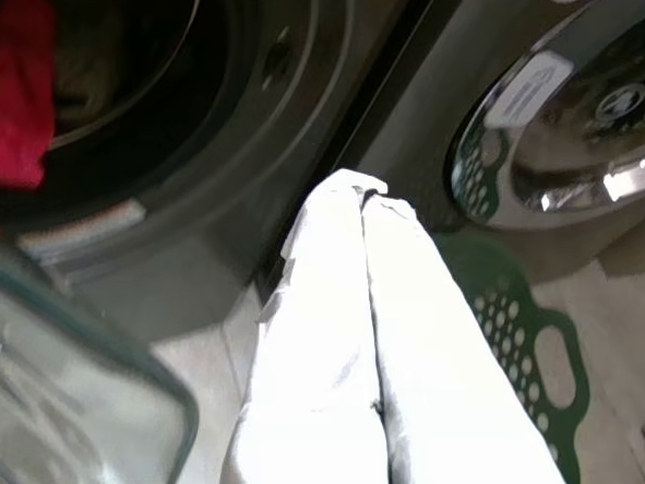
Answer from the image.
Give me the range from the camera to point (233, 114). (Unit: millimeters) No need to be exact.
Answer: Maybe 673mm.
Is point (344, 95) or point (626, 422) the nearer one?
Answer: Point (344, 95) is nearer the lens.
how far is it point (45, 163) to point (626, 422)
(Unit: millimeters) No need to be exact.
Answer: I get 1050mm.
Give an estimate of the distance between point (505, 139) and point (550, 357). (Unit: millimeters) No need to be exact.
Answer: About 301mm, straight-line.
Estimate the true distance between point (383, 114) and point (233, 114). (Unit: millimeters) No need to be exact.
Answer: Around 152mm.
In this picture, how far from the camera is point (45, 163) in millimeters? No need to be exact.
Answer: Looks like 730mm.
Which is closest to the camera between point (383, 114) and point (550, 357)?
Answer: point (383, 114)
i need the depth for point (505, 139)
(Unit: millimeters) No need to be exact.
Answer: Point (505, 139) sits about 749mm away.
